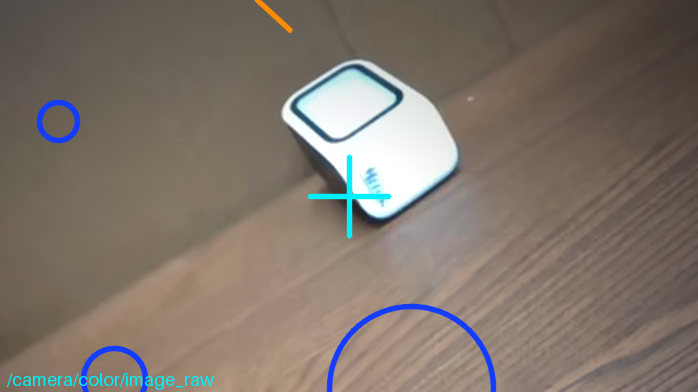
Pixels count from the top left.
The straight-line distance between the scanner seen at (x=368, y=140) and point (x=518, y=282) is 0.16 m.
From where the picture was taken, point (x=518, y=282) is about 0.38 m away.
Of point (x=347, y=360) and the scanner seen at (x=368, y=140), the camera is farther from the scanner seen at (x=368, y=140).
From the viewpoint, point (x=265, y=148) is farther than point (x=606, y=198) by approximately 0.23 m.
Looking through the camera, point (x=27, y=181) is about 0.59 m away.
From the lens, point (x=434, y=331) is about 0.38 m away.
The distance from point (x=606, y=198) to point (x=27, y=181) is 0.48 m.
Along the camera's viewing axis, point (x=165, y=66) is 0.59 m out.
